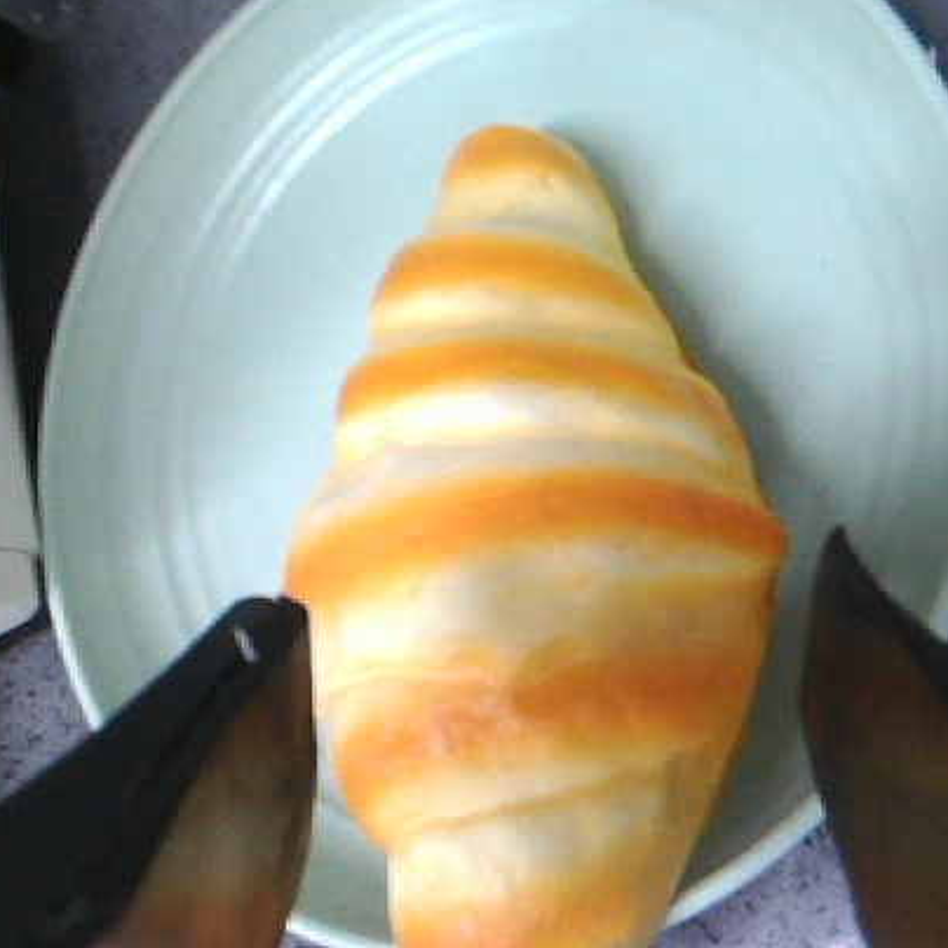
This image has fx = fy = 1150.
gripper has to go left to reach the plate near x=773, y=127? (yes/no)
no
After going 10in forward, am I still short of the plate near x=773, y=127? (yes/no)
no
